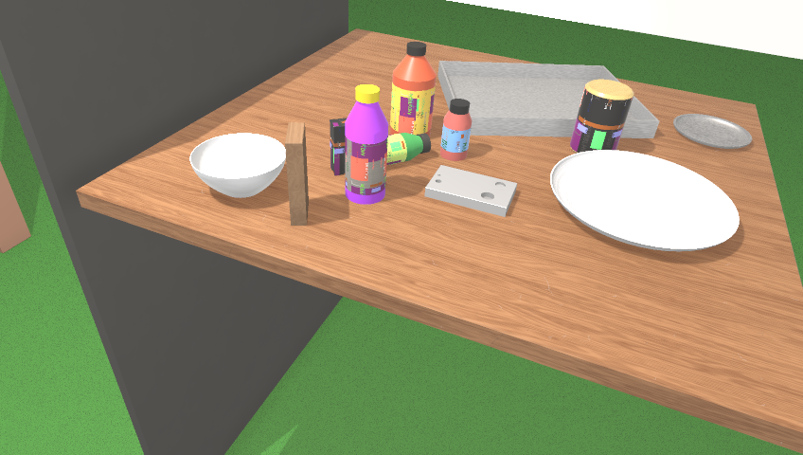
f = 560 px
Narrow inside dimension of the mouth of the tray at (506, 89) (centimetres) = 26
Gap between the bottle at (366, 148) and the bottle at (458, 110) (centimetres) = 14
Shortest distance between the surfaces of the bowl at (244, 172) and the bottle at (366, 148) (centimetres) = 8
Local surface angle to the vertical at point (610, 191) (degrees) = 90
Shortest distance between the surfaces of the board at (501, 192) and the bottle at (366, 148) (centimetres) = 6
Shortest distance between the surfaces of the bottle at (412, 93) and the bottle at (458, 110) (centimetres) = 4
